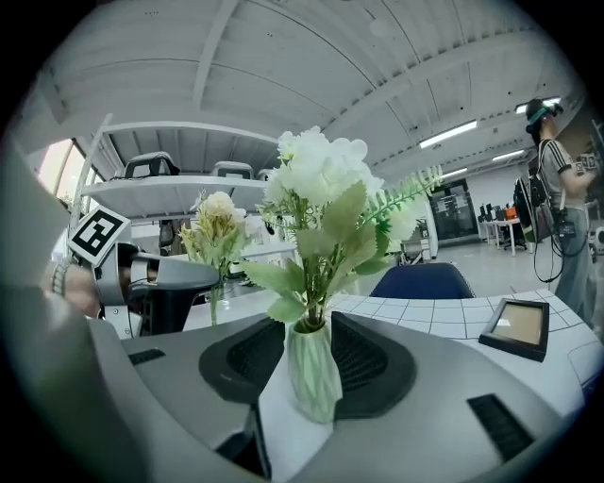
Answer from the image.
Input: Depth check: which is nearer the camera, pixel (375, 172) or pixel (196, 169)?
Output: Pixel (196, 169)
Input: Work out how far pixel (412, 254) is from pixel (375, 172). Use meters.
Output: 2.69 m
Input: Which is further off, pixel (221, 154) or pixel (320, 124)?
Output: Pixel (320, 124)
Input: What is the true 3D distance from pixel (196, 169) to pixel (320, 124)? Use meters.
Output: 2.01 m
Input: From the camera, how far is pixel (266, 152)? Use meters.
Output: 1.13 m
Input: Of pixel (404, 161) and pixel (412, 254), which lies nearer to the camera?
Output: Pixel (404, 161)
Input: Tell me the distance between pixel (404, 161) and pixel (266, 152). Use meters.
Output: 3.57 m
